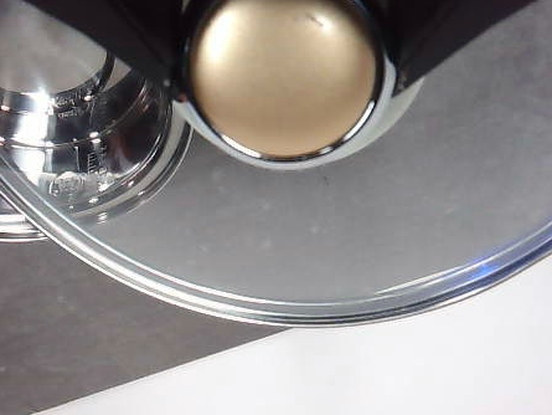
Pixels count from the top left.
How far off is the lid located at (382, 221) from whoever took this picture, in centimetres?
73.9 cm
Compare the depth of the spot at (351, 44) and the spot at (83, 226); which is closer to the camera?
The spot at (351, 44)
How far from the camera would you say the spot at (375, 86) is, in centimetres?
10.7 cm
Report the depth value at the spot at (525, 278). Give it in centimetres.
81.4 cm
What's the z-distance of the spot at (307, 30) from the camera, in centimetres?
9.9 cm
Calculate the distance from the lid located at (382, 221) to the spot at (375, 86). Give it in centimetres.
64.4 cm
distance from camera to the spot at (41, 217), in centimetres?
17.2 cm
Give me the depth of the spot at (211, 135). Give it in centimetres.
11.3 cm
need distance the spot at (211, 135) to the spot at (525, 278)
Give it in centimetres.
80.3 cm
